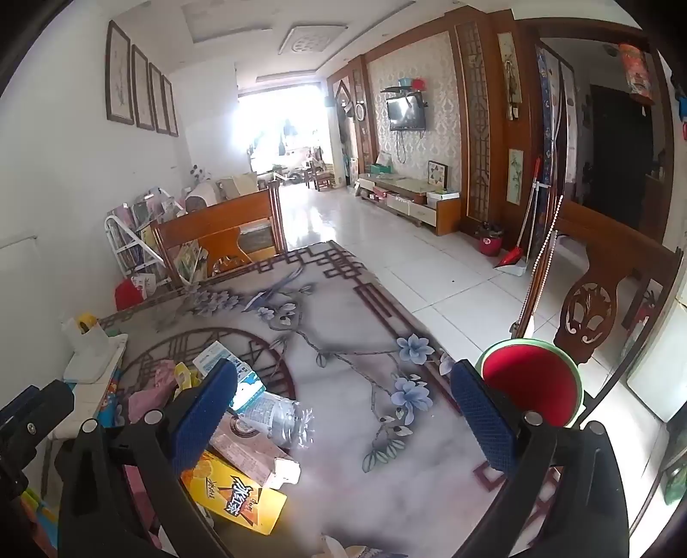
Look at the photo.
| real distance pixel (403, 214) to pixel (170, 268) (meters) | 2.8 |
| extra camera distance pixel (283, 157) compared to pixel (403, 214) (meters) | 1.8 |
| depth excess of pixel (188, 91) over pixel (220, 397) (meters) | 2.1 |
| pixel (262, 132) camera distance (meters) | 4.4 |
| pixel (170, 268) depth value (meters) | 0.7 |
